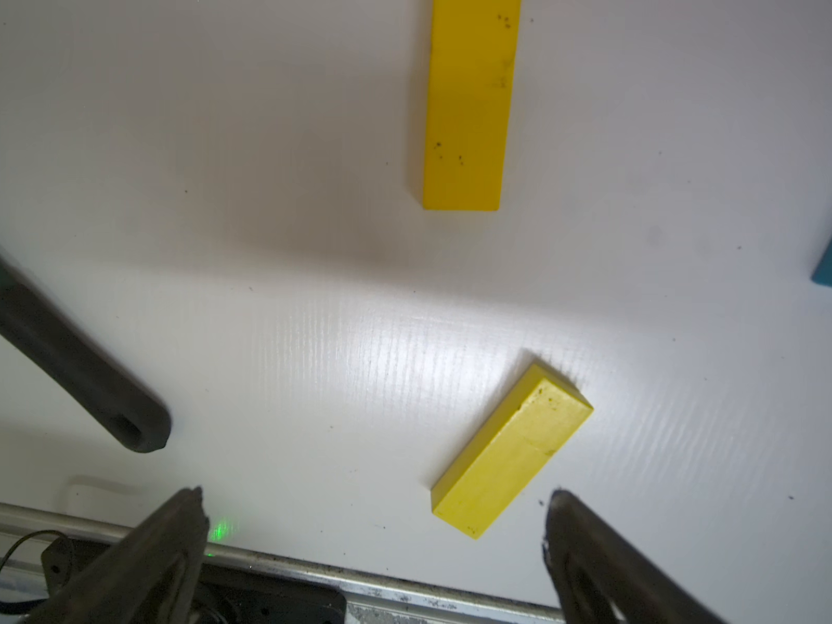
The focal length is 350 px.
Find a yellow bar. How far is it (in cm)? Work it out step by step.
Position in the image: (543, 410)
Endpoints: (451, 524), (565, 384)
Size in the image = sqrt((565 - 451)^2 + (524 - 384)^2) = 181 px
Physical size: about 8.9 cm
Distance = focal length * physical size / size in the image = 350 * 8.9 / 181 = 17.2 cm
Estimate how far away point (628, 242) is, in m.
0.147
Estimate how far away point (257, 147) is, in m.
0.152
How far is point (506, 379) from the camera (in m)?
0.170
